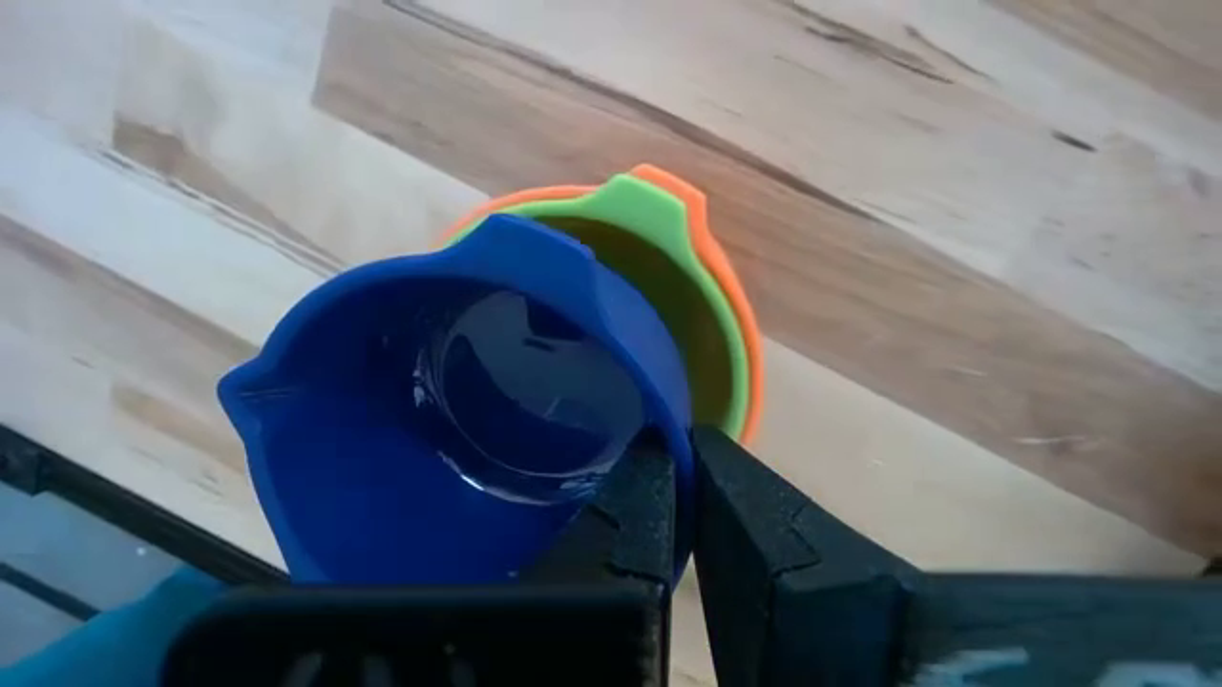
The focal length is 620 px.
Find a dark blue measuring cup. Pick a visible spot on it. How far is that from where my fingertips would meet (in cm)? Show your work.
Where the fingertips would meet: pixel (682, 450), depth ≈ 10.9 cm
Dark blue measuring cup: pixel (443, 399), depth ≈ 13.9 cm
Forward = object depth − fingertip depth = 13.9 − 10.9 = 3.0 cm
Right of the fingertips ≈ -5.1 cm
Down from the fingertips ≈ -0.6 cm
Distance = √(forward² + right² + down²) = √(3.0² + (-5.1)² + (-0.6)²) = 5.9 cm
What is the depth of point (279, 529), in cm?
10.7
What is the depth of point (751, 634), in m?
0.068
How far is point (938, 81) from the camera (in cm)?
15.7
